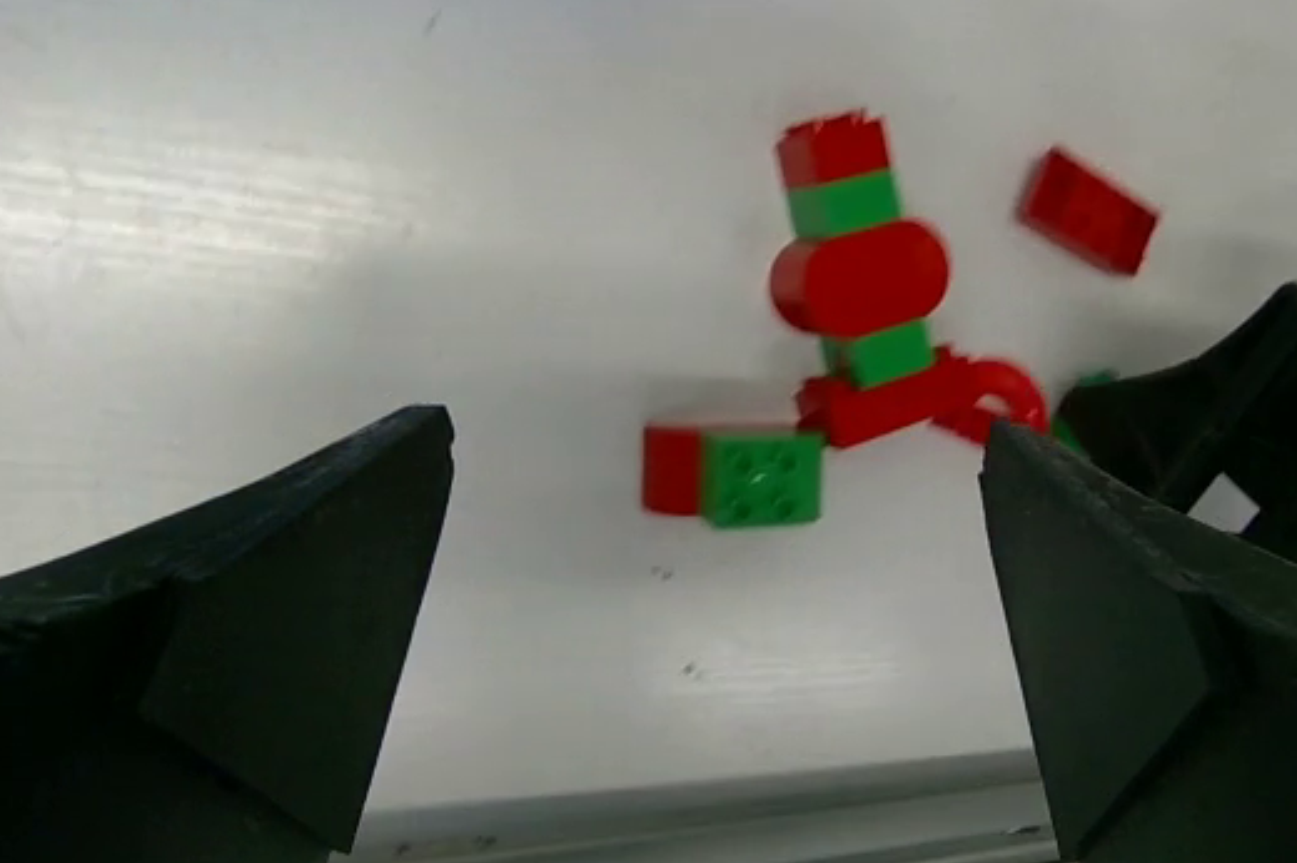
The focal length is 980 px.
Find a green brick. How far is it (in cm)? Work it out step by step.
Pixel: (764, 477)
Endpoints: (704, 478), (819, 478)
Apparent size = 819 - 704 = 115 px
True size ≈ 4.2 cm
Distance = focal length · true size / apparent size = 980 · 4.2 / 115 = 35.8 cm
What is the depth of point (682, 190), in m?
0.365
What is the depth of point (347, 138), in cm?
32.1
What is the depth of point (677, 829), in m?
0.383
